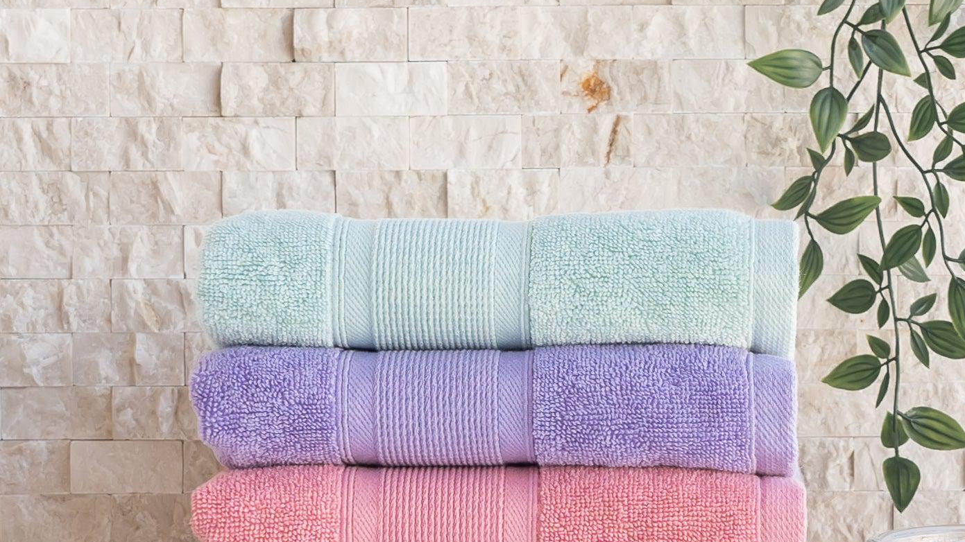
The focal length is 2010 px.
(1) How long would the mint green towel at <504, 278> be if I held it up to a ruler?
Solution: I make the mint green towel at <504, 278> about 221 millimeters.
